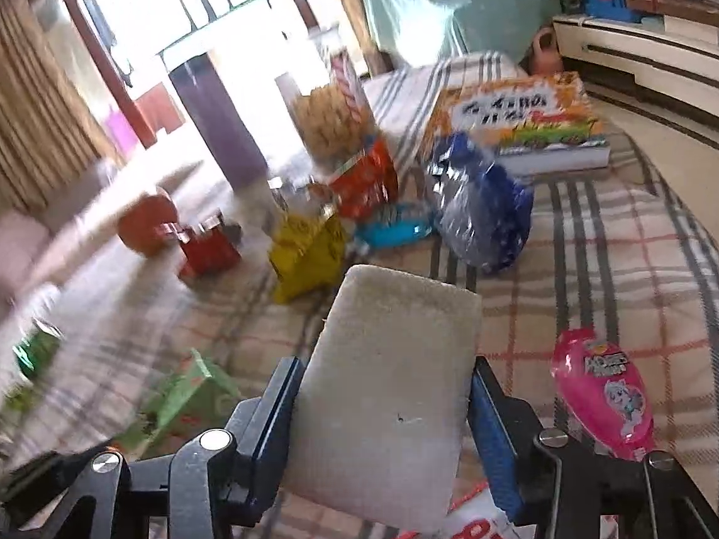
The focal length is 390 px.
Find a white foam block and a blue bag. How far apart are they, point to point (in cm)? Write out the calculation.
White foam block: at (385, 388), depth ≈ 10.6 cm
Blue bag: at (475, 211), depth ≈ 19.6 cm
Gap across the image ≈ 8.0 cm
Depth gap = 19.6 - 10.6 = 9.0 cm
Straight-line distance = sqrt(gap across the image^2 + depth gap^2) = sqrt(8.0^2 + 9.0^2) = 12.0 cm
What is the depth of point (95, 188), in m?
1.84
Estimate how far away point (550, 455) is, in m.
0.07
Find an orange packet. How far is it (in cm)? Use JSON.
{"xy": [363, 177], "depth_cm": 27.5}
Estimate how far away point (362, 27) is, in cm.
209.5
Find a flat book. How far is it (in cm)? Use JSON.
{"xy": [523, 126], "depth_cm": 30.0}
